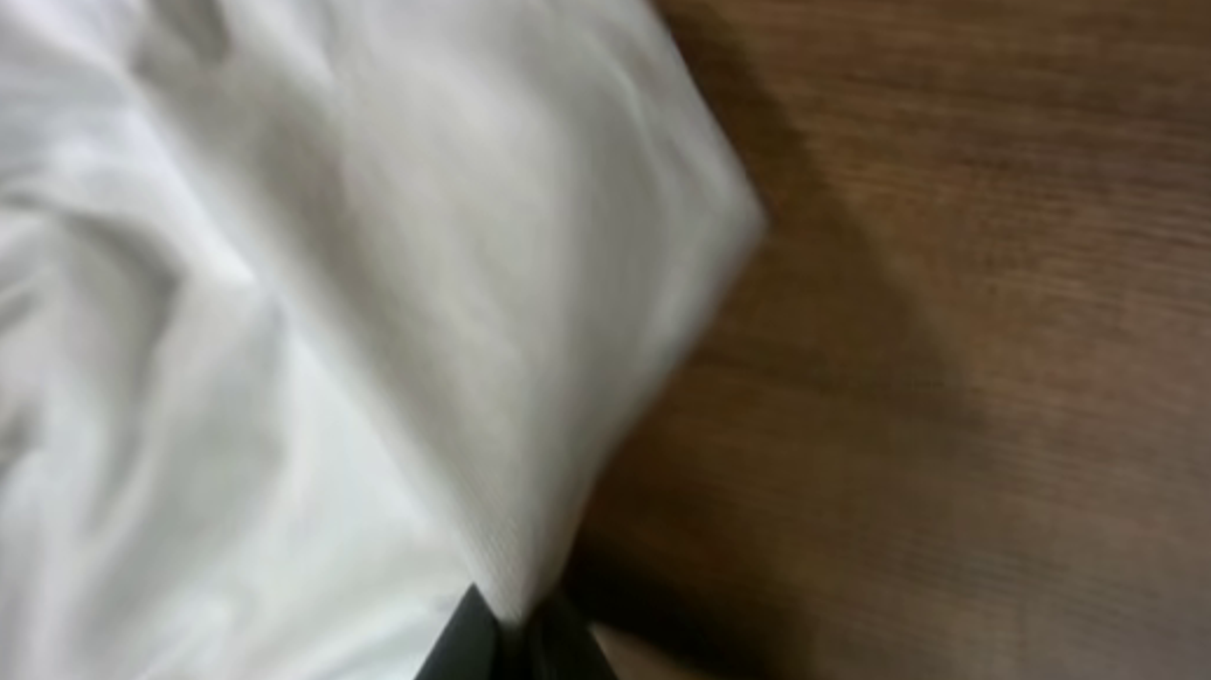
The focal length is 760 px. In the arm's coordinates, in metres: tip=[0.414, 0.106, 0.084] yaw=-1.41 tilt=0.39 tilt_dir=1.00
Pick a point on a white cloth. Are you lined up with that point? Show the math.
White cloth: at (270, 220)
Going straight down, the gripper lands at: (626, 428)
Gap right in the picture: about -0.090 m
Gap up in the picture: about 0.047 m
Picture right, in the arm's axes = (cos(yaw), sin(yaw)) = (cos(-1.41), sin(-1.41)) = (0.160, -0.987)
Picture up, in the arm's axes = (-sin(yaw), cos(yaw)) = (0.987, 0.160)
Move = gap right * picture right + gap up * picture up = -0.090 * (0.160, -0.987) + 0.047 * (0.987, 0.160) = (0.032, 0.096) m
Target = tip + move = (0.414, 0.106) + (0.032, 0.096) = (0.446, 0.202) m
Length of the move = sqrt(0.032^2 + 0.096^2) = 0.101 m
Lined up (within 0.02 m)? 0.101 >= 0.02, so no
